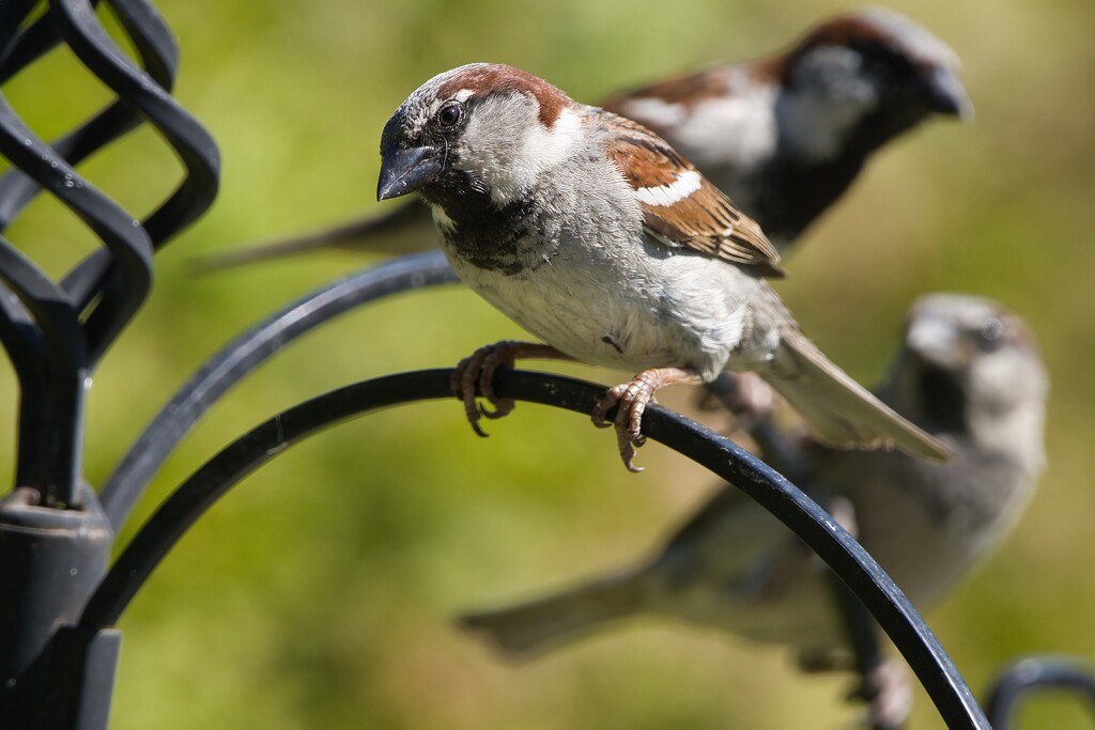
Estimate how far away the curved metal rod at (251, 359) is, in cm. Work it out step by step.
Endpoints: (101, 503), (438, 252)
True size: about 8.2 cm
Size in the image = sqrt((438 - 101)^2 + (503 - 252)^2) = 420 px
Focal length: about 18110 px
Depth = focal length * true size / size in the image = 18110 * 8.2 / 420 = 353.6 cm
